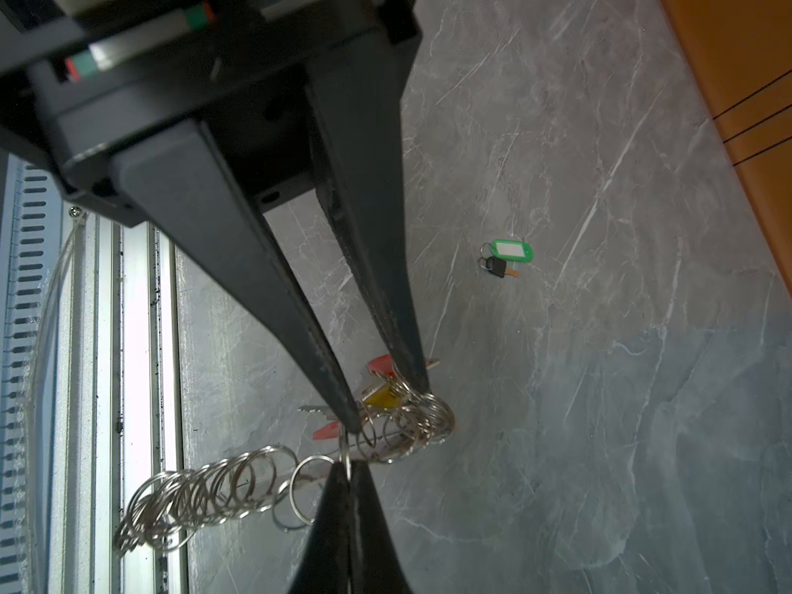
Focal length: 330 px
Tell me how much farther the gripper must advance to line up with the green tag seen at (508, 254). (in centimetres) Use a full sentence.
Answer: Along the gripper's pointing direction, the green tag seen at (508, 254) lies ahead of the fingertips by 27.1 cm.
How much lateral travel brings the tool tip in line with the green tag seen at (508, 254)? (in centimetres) Use a full sentence.
Answer: Taken left-right from the claw, the green tag seen at (508, 254) is located 17.5 cm to the right.
